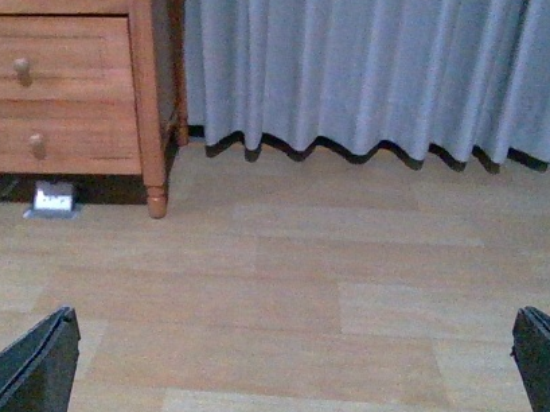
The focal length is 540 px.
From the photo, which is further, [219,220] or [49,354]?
[219,220]

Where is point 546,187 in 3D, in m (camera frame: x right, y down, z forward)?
(0.627, -0.042, 1.263)

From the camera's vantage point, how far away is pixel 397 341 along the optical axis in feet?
2.77

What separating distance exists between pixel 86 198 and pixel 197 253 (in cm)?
31.5

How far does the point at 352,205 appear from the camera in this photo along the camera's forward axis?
1.18 m

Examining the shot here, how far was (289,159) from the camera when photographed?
4.425 feet

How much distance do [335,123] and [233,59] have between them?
280 millimetres

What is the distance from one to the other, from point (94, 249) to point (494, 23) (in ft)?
2.95

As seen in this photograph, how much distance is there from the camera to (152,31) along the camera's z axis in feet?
2.81

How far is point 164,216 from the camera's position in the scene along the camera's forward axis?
110.5 cm

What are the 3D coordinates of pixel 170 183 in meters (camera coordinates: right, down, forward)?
(-0.239, -0.051, 1.212)

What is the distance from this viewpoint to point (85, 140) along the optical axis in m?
0.93

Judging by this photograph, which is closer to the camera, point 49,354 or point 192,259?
point 49,354

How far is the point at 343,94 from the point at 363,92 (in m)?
0.05

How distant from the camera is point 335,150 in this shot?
140.3 centimetres

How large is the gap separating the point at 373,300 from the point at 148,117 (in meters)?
0.50

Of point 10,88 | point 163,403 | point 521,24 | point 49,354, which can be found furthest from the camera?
point 521,24

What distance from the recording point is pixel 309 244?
105.9 cm

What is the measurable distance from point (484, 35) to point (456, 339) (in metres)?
0.62

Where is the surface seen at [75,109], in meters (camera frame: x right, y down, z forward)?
(-0.343, -0.166, 0.905)

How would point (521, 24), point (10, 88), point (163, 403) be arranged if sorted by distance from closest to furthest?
1. point (163, 403)
2. point (10, 88)
3. point (521, 24)

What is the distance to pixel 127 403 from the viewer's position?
0.71 meters
